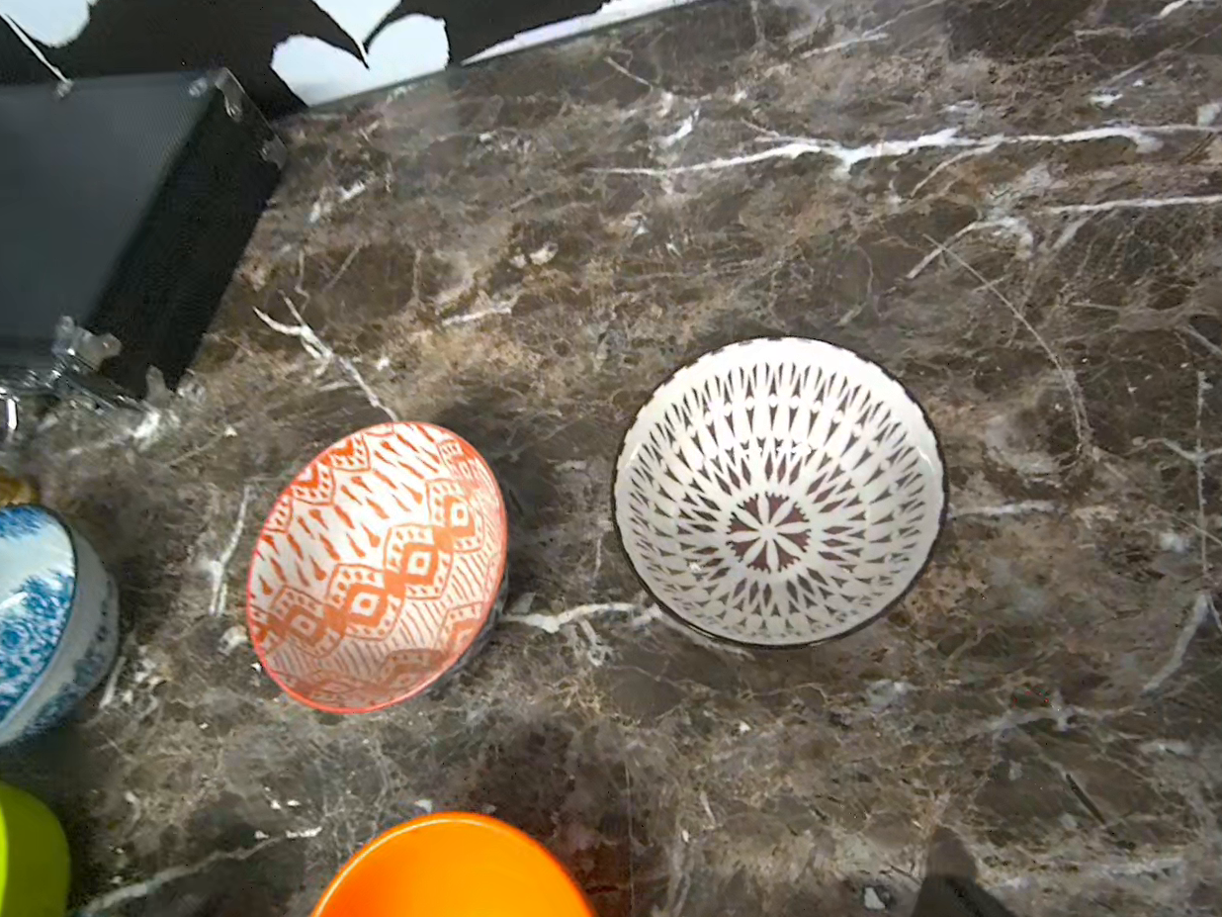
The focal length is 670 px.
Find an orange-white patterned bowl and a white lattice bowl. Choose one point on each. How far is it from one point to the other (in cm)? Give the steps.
Orange-white patterned bowl: at (374, 586), depth ≈ 31.7 cm
White lattice bowl: at (776, 470), depth ≈ 28.4 cm
Difference in the image plane ≈ 18.8 cm
Depth difference = 31.7 - 28.4 = 3.3 cm
Total distance = sqrt(difference in the image plane^2 + depth difference^2) = sqrt(18.8^2 + 3.3^2) = 19.1 cm
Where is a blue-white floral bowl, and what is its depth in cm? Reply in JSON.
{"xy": [5, 631], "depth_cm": 36.1}
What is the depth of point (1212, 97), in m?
0.316
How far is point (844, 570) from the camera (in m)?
0.258
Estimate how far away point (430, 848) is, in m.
0.232
